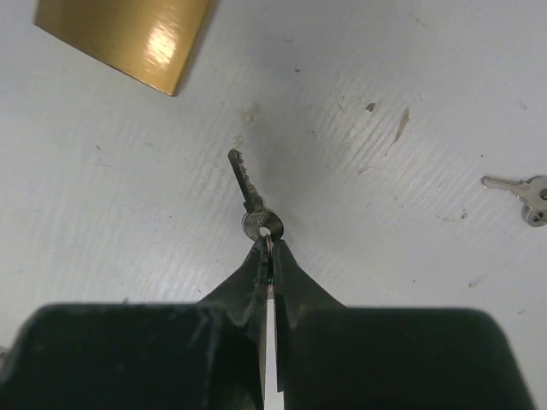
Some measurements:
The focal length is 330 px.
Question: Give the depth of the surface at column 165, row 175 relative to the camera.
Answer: 15.8 cm

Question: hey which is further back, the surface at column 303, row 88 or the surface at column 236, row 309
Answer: the surface at column 303, row 88

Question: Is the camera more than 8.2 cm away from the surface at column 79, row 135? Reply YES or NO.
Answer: YES

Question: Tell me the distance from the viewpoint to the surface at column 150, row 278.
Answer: 18.2 cm

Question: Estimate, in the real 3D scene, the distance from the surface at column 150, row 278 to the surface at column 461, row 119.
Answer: 17.3 cm

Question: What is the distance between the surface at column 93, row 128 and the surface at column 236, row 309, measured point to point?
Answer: 12.2 cm

